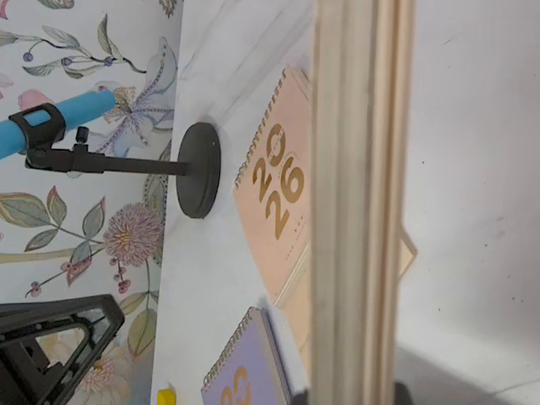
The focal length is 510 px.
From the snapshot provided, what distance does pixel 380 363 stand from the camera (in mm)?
72

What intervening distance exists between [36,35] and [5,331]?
0.607 meters

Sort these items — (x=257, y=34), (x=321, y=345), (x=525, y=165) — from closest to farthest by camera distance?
(x=321, y=345) < (x=525, y=165) < (x=257, y=34)

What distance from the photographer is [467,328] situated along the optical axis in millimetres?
283

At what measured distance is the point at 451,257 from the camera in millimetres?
294

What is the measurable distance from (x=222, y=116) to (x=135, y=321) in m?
0.390

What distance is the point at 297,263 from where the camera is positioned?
1.393 ft

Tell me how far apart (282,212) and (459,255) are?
18.8cm

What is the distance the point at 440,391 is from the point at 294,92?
0.253 metres

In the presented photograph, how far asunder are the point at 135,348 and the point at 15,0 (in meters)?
0.511

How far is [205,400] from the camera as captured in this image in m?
0.576

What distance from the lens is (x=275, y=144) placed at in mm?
464

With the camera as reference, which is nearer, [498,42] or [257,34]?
[498,42]

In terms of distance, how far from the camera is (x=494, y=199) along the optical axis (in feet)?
0.877

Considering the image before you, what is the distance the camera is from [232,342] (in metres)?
0.531

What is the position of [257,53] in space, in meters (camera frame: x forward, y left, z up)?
(0.535, 0.011, 0.152)

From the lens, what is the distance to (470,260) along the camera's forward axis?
282mm

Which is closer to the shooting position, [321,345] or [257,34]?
[321,345]

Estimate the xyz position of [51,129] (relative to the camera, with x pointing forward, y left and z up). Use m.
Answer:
(0.587, 0.234, 0.079)

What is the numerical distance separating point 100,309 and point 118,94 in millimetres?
610

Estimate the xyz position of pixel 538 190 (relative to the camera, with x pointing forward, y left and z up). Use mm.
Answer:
(243, -138, 6)

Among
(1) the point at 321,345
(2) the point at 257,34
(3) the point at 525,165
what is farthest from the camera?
(2) the point at 257,34
